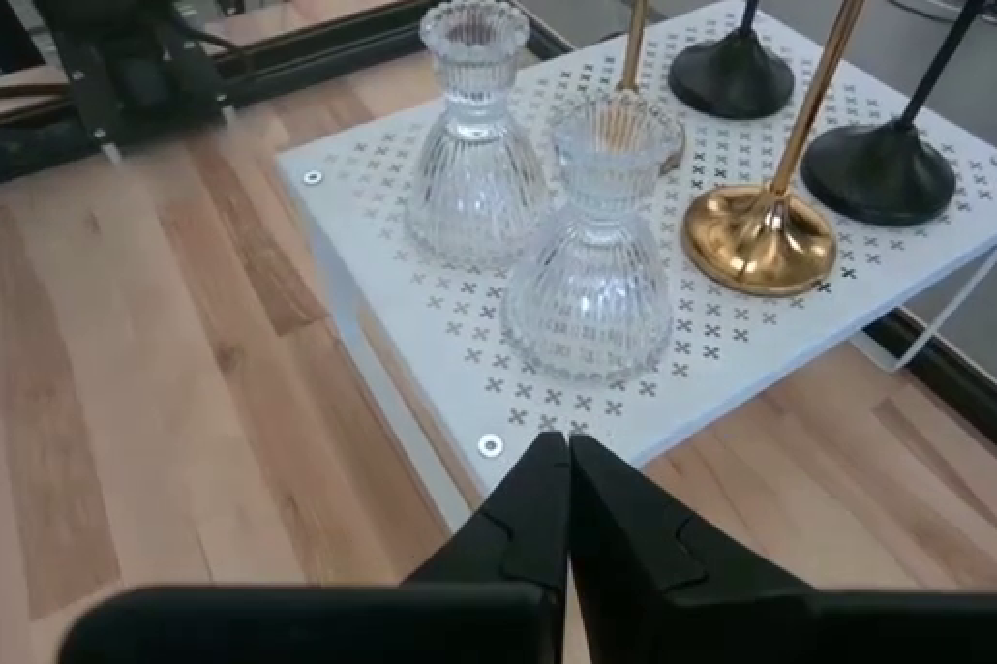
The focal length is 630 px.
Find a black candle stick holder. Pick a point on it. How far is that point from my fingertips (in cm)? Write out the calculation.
Where the fingertips would meet: pixel (570, 460), depth ~ 10.9 cm
Black candle stick holder: pixel (732, 80), depth ~ 33.4 cm
Forward = object depth - fingertip depth = 33.4 - 10.9 = 22.5 cm
Right of the fingertips ~ 10.8 cm
Down from the fingertips ~ -16.3 cm
Distance = sqrt(forward**2 + right**2 + down**2) = sqrt(22.5**2 + 10.8**2 + (-16.3)**2) = 29.8 cm
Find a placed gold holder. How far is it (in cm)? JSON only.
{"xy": [759, 235], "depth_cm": 26.4}
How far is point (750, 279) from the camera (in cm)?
26.1
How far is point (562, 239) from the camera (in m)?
0.219
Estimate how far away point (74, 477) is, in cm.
38.4
